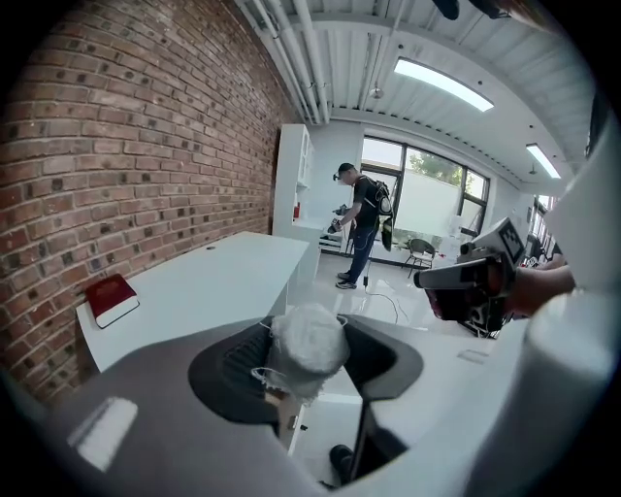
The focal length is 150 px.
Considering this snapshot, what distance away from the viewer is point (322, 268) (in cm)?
240.8

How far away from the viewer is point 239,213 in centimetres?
112.7

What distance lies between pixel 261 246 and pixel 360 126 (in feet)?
9.602

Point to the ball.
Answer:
(309, 341)

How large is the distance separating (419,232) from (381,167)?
1725mm

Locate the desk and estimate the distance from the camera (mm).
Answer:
[214,286], 481 mm

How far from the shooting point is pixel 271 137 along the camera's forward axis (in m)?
1.322

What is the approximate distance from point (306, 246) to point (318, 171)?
2.106 meters

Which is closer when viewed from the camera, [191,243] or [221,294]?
[221,294]

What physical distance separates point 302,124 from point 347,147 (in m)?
1.449

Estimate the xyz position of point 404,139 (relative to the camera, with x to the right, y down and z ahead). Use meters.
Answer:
(1.980, -2.197, 2.269)

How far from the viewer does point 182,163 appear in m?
0.537

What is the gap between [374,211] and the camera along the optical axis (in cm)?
153.5

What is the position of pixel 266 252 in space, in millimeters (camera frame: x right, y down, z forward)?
(-244, 38, 854)

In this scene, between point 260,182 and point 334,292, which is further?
point 334,292

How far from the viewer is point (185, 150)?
527 millimetres

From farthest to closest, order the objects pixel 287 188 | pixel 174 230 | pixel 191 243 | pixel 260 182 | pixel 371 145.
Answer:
1. pixel 371 145
2. pixel 287 188
3. pixel 260 182
4. pixel 191 243
5. pixel 174 230

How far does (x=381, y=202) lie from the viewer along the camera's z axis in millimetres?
1493

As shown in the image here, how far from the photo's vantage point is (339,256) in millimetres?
3019
